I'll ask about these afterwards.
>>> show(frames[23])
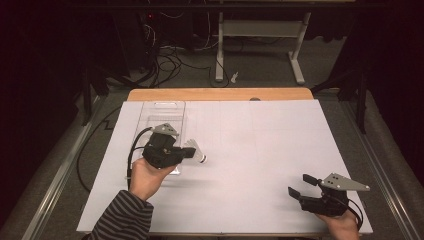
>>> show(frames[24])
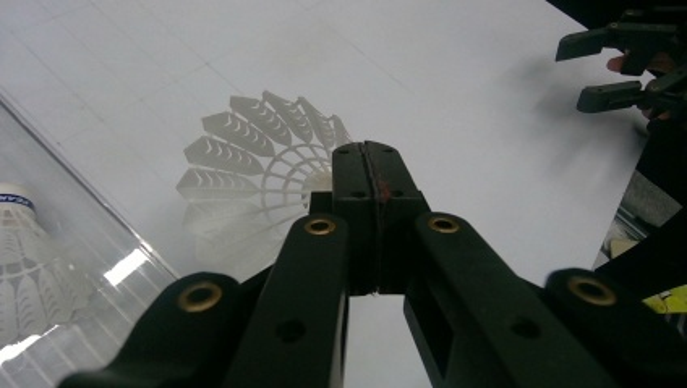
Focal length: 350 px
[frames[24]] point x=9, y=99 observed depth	23 centimeters.
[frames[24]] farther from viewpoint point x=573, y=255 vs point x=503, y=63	Point x=503, y=63.
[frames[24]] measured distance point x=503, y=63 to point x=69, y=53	39 centimeters.
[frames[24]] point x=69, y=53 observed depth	26 centimeters.
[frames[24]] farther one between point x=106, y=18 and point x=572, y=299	Point x=106, y=18.
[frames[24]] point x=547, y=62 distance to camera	39 centimeters.
